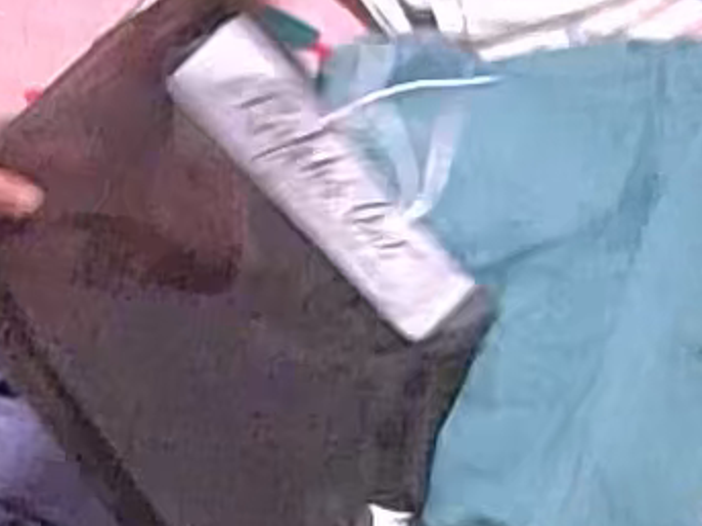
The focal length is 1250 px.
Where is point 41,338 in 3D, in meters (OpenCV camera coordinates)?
(-0.168, 0.041, 0.666)

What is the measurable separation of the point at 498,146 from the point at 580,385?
228mm

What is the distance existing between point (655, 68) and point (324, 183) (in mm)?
573

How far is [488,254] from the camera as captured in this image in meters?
0.991

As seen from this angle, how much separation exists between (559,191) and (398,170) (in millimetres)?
348

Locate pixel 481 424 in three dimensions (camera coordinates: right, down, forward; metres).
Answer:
(0.094, 0.117, 0.917)

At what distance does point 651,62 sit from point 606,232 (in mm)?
233

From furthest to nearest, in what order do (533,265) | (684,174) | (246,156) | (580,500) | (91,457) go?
(684,174) > (533,265) > (580,500) > (246,156) > (91,457)

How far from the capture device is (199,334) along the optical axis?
74.1cm

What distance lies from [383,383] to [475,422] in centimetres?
14.9

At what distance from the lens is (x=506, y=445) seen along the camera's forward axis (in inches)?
36.10

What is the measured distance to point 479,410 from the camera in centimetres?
92.3

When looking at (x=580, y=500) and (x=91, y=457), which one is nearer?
(x=91, y=457)

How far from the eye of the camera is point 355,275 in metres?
0.781

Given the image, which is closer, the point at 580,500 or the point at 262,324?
the point at 262,324

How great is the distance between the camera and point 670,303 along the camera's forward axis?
3.447 ft

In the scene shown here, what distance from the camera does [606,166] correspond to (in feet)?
3.707

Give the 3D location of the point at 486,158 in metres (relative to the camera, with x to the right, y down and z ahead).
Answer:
(0.110, -0.086, 1.057)

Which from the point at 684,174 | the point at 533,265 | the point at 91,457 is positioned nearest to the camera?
the point at 91,457

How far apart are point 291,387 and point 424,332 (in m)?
0.095

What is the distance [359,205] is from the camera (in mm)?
770

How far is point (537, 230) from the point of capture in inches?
40.95

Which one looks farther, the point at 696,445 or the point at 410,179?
the point at 696,445
